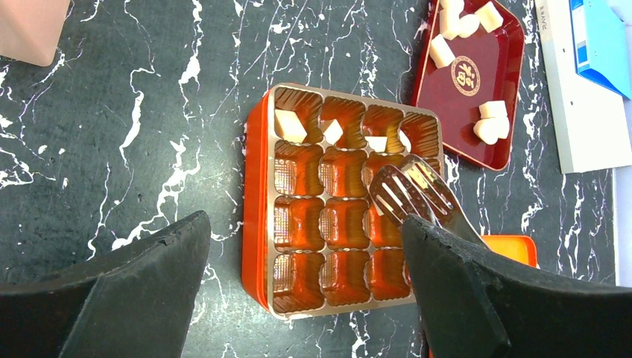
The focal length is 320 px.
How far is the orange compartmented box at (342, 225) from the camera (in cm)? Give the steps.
Real size ~ 17.8 cm
Edge pixels: (339, 312), (347, 94)
Apparent size = sqrt((347 - 339)**2 + (312 - 94)**2) = 218 px
Distance from the camera = focal length * real size / apparent size = 320 * 17.8 / 218 = 26.1 cm
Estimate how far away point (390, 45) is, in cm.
38.3
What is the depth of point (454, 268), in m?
0.095
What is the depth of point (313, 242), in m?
0.268
